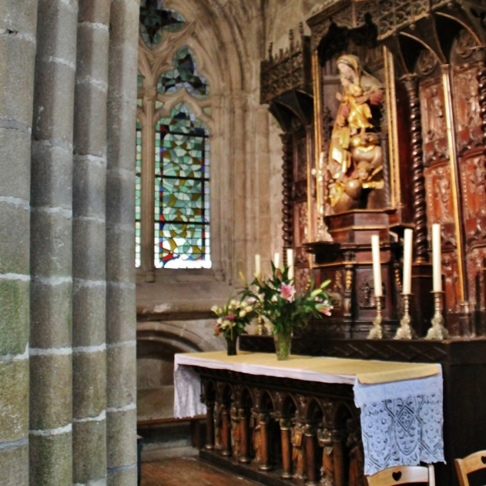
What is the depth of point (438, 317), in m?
5.879
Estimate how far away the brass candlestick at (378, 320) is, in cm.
653.9
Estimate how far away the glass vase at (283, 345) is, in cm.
655.1
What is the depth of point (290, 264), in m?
7.104
